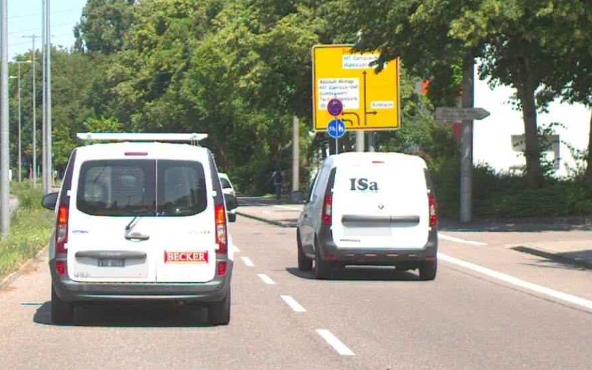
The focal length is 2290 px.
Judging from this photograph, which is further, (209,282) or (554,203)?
(554,203)

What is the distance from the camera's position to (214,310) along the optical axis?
2188 centimetres

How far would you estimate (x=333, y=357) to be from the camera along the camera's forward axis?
18.8 metres

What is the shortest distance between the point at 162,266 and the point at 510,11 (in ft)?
125

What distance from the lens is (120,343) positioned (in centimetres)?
2009

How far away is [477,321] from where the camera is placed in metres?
23.7

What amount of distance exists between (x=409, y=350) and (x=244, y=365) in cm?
219

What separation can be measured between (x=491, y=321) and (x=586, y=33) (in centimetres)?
3537

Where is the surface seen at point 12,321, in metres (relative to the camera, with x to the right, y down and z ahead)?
(-2.81, 1.34, 22.63)

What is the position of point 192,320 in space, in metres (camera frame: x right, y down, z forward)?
(-1.04, 1.36, 23.08)

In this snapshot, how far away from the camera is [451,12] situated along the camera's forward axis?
59.3 meters

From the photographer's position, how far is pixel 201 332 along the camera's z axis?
70.8ft

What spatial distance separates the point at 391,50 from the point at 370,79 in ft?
50.4

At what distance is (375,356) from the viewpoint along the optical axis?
19.1 meters

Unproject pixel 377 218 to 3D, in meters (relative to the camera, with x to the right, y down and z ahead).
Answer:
(1.10, 0.45, 31.21)

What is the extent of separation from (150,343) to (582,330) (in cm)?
480

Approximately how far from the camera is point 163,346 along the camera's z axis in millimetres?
19820

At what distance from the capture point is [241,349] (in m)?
19.5

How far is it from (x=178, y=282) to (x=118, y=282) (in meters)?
0.56
